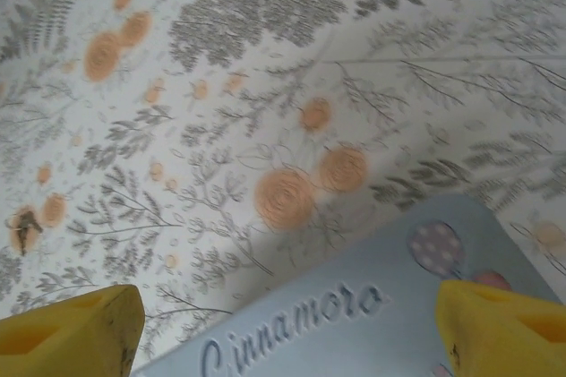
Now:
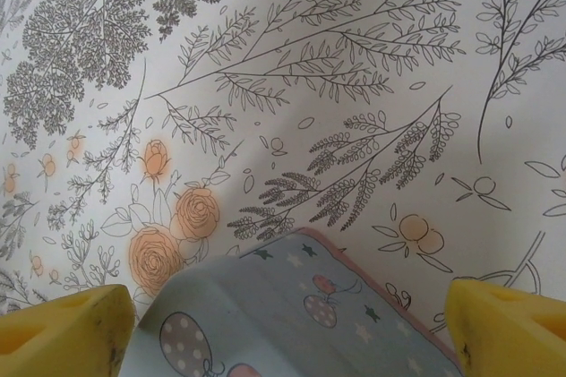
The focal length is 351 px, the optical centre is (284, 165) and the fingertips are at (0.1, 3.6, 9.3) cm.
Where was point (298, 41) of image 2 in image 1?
[489, 59]
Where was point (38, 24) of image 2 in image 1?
out of view
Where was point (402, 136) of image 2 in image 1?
[562, 161]
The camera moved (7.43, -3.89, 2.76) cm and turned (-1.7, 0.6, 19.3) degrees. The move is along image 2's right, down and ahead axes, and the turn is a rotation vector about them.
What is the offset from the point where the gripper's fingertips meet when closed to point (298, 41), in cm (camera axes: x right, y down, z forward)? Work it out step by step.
In image 1: (489, 59)
Lens distortion: small
Without the rotation = (489, 59) rotated by (1.7, -0.6, -19.3) degrees = (438, -14)
Disparity in x = 438 - 298 = 140 px
Pixels from centre = 438 - 284 = 154 px
Depth = (focal length * move right - pixels from centre * move ahead) / disparity = (351 * 7.43 - 154 * 2.76) / 140 = (2607.93 - 425.04) / 140 = 2182.89 / 140 = 15.6 cm
Right of the camera = (x - centre x) * depth / focal length = (298 - 284) * 15.6 / 351 = 0.6 cm
Down from the camera = (y - centre y) * depth / focal length = (41 - 165) * 15.6 / 351 = -5.5 cm
Offset = (right, down, depth) - fingertips = (0.6, -5.5, 15.6) - (0.1, 3.6, 9.3) = (0.5, -9.1, 6.3) cm
Between the fingers? no
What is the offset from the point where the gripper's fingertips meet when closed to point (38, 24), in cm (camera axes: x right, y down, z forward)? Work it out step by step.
In image 1: out of view, so can't triangulate
Depth by eye ~ 23.1 cm
Right of the camera ~ -16.5 cm
Down from the camera ~ -9.4 cm
Offset = (right, down, depth) - fingertips = (-16.5, -9.4, 23.1) - (0.1, 3.6, 9.3) = (-16.6, -13.0, 13.8) cm
Between the fingers? no
